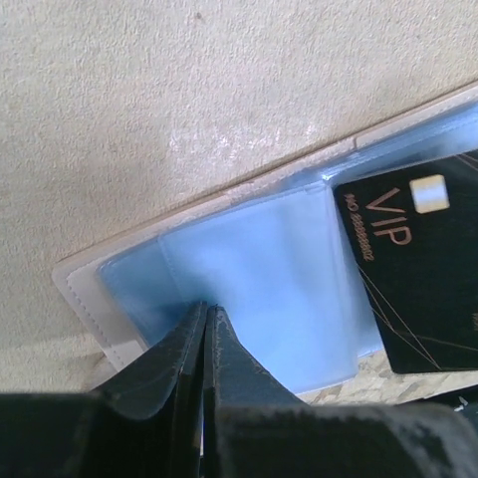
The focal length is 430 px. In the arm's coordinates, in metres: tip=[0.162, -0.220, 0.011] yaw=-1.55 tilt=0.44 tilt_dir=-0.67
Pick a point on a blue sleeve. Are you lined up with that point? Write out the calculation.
Blue sleeve: pixel (249, 259)
Where the gripper would land: (203, 304)
Gap right in the picture ≈ 0.014 m
Gap up in the picture ≈ 0.020 m
Picture right, in the arm's axes = (cos(yaw), sin(yaw)) = (cos(-1.55), sin(-1.55)) = (0.021, -1.000)
Picture up, in the arm's axes = (-sin(yaw), cos(yaw)) = (1.000, 0.021)
Move = gap right * picture right + gap up * picture up = 0.014 * (0.021, -1.000) + 0.020 * (1.000, 0.021) = (0.020, -0.014) m
Goal = tip + move = (0.162, -0.220) + (0.020, -0.014) = (0.182, -0.234) m
Length of the move = sqrt(0.020^2 + (-0.014)^2) = 0.024 m
Lined up (within 0.02 m)? 0.024 >= 0.02, so no
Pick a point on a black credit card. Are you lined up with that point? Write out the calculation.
Black credit card: pixel (448, 264)
Where the gripper would land: (203, 304)
Gap right in the picture ≈ 0.072 m
Gap up in the picture ≈ 0.022 m
Picture right, in the arm's axes = (cos(yaw), sin(yaw)) = (cos(-1.55), sin(-1.55)) = (0.021, -1.000)
Picture up, in the arm's axes = (-sin(yaw), cos(yaw)) = (1.000, 0.021)
Move = gap right * picture right + gap up * picture up = 0.072 * (0.021, -1.000) + 0.022 * (1.000, 0.021) = (0.024, -0.072) m
Goal = tip + move = (0.162, -0.220) + (0.024, -0.072) = (0.186, -0.292) m
Length of the move = sqrt(0.024^2 + (-0.072)^2) = 0.076 m
Lined up (within 0.02 m)? 0.076 >= 0.02, so no
